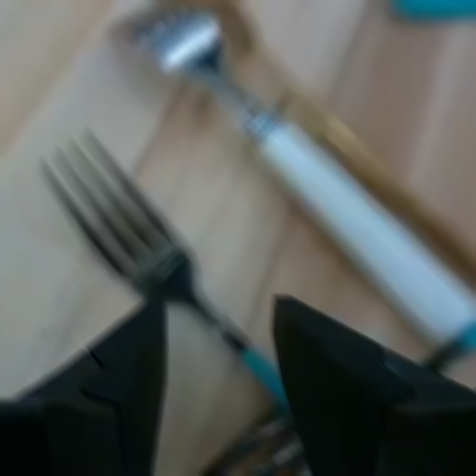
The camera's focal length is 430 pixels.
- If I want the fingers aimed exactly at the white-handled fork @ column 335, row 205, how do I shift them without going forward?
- 36 millimetres to the right, then 22 millimetres up
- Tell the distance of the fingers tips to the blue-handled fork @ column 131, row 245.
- approximately 38 millimetres
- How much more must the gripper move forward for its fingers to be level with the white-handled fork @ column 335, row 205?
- approximately 29 millimetres
